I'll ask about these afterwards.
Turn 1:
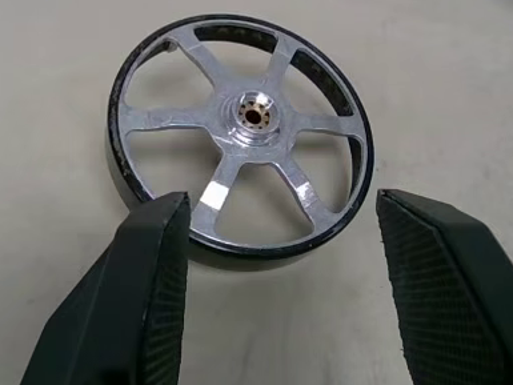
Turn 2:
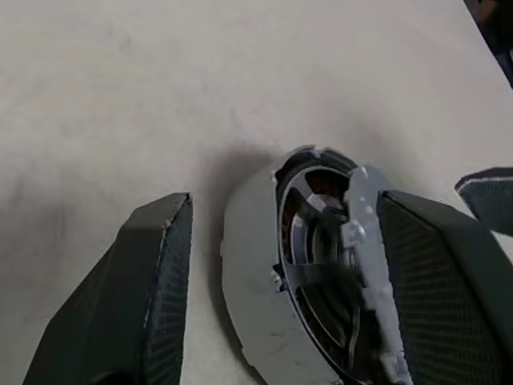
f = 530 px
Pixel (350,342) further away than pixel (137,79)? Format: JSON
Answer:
{"result": false}
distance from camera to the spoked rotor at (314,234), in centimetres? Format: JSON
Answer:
{"result_cm": 16.6}
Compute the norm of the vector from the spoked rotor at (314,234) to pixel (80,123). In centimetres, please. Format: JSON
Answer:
{"result_cm": 7.9}
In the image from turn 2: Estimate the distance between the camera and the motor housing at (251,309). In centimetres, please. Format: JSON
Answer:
{"result_cm": 15.1}
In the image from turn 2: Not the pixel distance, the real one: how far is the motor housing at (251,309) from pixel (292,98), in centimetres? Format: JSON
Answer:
{"result_cm": 12.6}
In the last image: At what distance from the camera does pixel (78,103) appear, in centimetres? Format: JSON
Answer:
{"result_cm": 15.7}
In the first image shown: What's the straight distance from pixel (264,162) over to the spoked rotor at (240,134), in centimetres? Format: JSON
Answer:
{"result_cm": 1.1}
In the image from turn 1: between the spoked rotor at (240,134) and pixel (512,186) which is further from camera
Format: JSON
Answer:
{"result": "pixel (512,186)"}
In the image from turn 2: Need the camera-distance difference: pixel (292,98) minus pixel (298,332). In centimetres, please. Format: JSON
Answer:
{"result_cm": 10.6}
